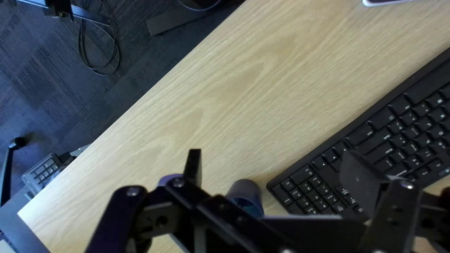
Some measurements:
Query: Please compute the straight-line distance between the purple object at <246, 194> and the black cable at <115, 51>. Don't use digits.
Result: One hundred seven centimetres.
